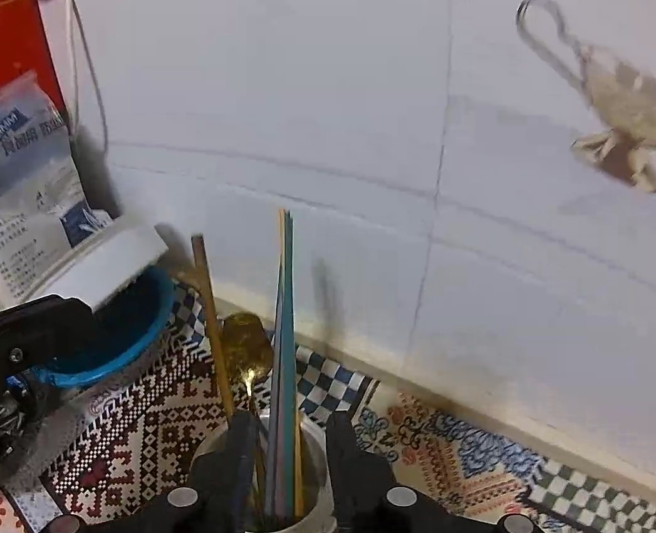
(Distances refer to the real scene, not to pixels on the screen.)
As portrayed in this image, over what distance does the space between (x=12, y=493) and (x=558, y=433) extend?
52.1 centimetres

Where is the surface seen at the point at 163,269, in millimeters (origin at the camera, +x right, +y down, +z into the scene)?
(-185, -1, 409)

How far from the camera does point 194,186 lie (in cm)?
33.7

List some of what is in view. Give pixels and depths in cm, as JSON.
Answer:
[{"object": "blue bowl", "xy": [121, 347], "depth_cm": 33.0}, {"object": "gold spoon", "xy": [245, 341], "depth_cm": 22.0}, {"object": "brown stick", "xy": [208, 302], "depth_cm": 21.8}, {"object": "white cup", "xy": [315, 517], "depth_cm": 18.1}]

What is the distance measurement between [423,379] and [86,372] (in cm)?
30.9

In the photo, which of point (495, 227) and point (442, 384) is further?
point (442, 384)

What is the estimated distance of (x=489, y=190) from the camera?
20.7 centimetres

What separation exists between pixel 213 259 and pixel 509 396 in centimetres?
31.1

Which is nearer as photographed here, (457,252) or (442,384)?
(457,252)

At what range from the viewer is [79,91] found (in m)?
0.332

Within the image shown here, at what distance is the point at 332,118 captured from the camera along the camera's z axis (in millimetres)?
233

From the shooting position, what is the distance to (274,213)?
30.8 cm

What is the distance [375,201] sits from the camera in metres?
0.253

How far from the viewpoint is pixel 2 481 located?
0.772 ft

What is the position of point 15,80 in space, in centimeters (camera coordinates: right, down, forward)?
(-31.5, -21.8, 27.4)

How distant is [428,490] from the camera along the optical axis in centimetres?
27.2

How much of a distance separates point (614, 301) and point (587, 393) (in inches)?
3.38
